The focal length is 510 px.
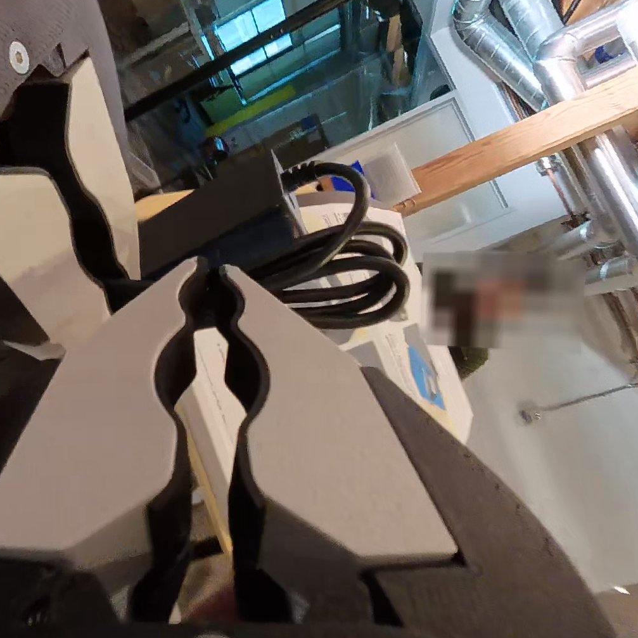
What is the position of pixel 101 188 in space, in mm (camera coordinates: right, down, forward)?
(-60, -36, 131)

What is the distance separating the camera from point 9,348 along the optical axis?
0.17 metres

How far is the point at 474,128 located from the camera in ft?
13.25

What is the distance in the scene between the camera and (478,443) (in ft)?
14.86

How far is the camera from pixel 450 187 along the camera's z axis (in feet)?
8.89

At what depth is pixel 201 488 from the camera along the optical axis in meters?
0.37

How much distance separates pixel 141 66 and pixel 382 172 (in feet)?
10.94

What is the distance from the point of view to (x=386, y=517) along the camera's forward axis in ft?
0.24

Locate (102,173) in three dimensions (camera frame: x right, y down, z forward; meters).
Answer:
(-0.060, -0.041, 0.132)

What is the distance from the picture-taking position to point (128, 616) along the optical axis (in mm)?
335

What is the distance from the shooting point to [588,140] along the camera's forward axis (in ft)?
9.52

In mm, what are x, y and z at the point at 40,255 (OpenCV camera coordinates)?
(-65, -15, 108)

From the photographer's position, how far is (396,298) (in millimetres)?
166
